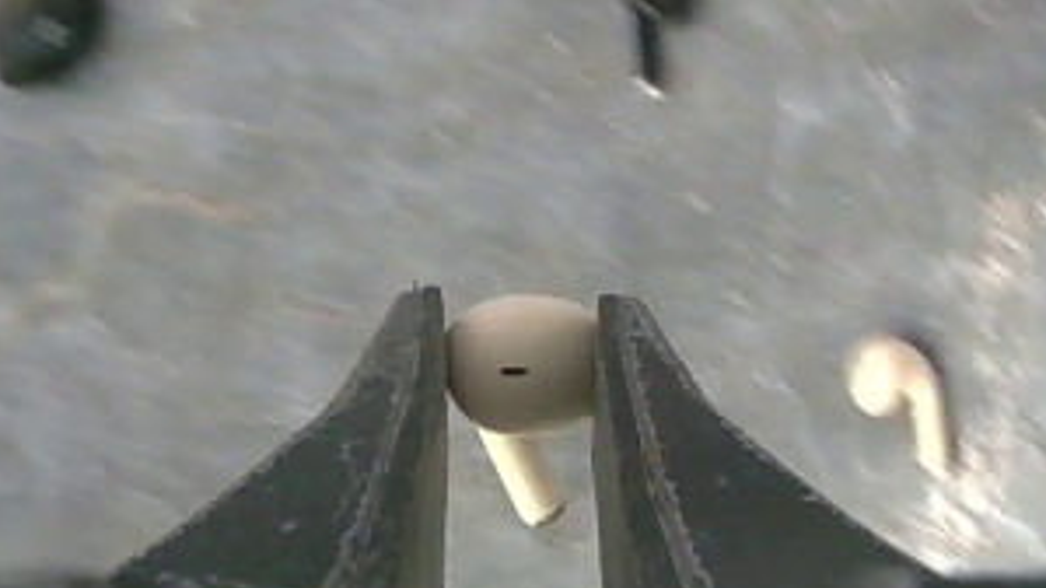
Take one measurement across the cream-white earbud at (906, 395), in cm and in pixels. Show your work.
Real span ≈ 2.9 cm
Opposite edges: (857, 346), (953, 443)
Span in pixels = √((953 − 857)² + (443 − 346)²) = 136 px
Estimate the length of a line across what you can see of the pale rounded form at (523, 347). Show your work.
Real span ≈ 1.5 cm
Opposite edges: (523, 295), (523, 432)
Span in pixels = 432 − 295 = 137 px
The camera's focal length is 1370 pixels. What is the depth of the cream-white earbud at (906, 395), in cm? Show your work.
Distance from the camera = focal length × real span ÷ span in pixels = 1370 × 2.9 ÷ 136 = 29.2 cm
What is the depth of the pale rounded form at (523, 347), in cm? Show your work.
Distance from the camera = focal length × real span ÷ span in pixels = 1370 × 1.5 ÷ 137 = 15.0 cm
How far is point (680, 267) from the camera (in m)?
0.346
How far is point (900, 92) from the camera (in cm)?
31.5
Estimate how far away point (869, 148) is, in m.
0.318
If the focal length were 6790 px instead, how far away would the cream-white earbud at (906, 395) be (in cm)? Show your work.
Distance from the camera = focal length × real span ÷ span in pixels = 6790 × 2.9 ÷ 136 = 144.8 cm
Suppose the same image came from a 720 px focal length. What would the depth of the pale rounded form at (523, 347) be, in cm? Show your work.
Distance from the camera = focal length × real span ÷ span in pixels = 720 × 1.5 ÷ 137 = 7.9 cm
